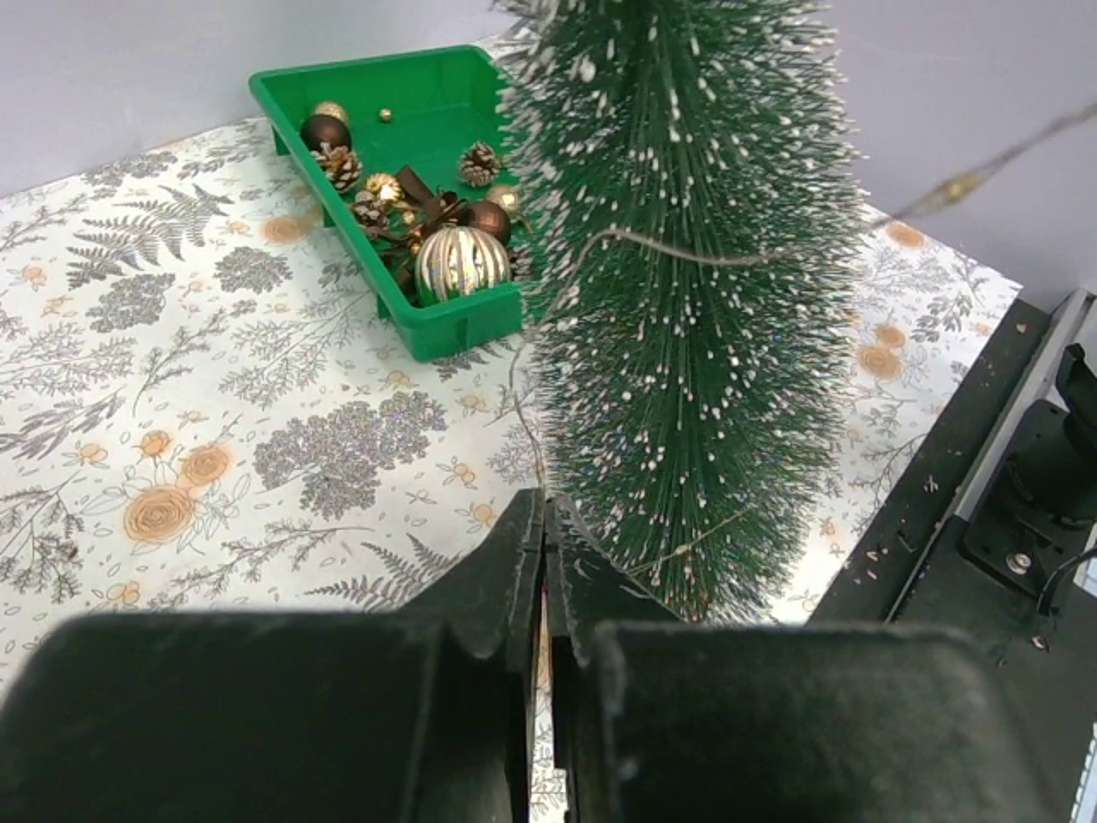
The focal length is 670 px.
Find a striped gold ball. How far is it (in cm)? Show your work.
Position in the image: (461, 261)
Edges: (415, 272), (502, 248)
Apparent size = √((502 − 415)² + (272 − 248)²) = 90 px
Physical size ≈ 6.7 cm
Depth = focal length × physical size ÷ apparent size = 670 × 6.7 ÷ 90 = 49.9 cm
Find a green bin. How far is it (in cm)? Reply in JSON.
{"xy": [300, 90], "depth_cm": 65.1}
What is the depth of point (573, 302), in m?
0.173
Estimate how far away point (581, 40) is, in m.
0.128
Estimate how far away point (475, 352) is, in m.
0.524
